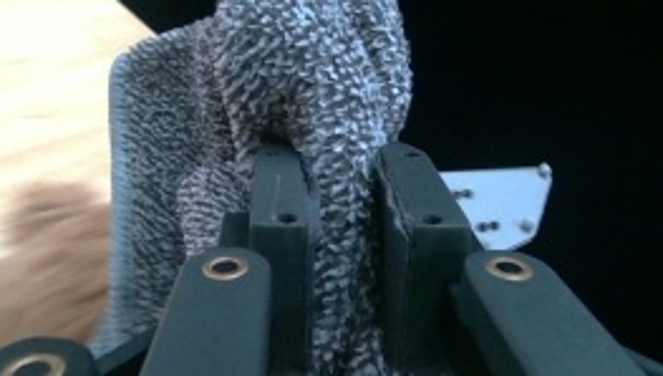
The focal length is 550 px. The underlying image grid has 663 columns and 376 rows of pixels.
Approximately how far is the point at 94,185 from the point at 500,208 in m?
0.257

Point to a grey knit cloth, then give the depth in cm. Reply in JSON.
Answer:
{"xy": [303, 82], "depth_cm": 10.5}

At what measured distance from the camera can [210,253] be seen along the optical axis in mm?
79

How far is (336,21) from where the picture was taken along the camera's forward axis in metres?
0.111

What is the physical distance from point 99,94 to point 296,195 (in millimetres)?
382

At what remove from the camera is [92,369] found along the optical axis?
6.0 centimetres

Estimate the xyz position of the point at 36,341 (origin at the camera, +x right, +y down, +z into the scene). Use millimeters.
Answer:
(-35, 18, 63)

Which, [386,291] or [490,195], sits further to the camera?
[490,195]

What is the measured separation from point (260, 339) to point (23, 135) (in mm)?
350

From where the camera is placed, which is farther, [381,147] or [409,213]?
[381,147]

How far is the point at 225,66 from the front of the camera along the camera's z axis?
11.0 centimetres

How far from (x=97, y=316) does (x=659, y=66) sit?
3.197ft

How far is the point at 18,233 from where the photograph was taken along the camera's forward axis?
11.77 inches

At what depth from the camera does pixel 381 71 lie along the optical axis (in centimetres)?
11.9

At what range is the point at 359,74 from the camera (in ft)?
0.358

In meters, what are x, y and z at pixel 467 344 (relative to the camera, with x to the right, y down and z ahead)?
(0.019, 0.022, 0.079)

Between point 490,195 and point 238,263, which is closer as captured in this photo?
point 238,263

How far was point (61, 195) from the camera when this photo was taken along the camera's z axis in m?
0.334
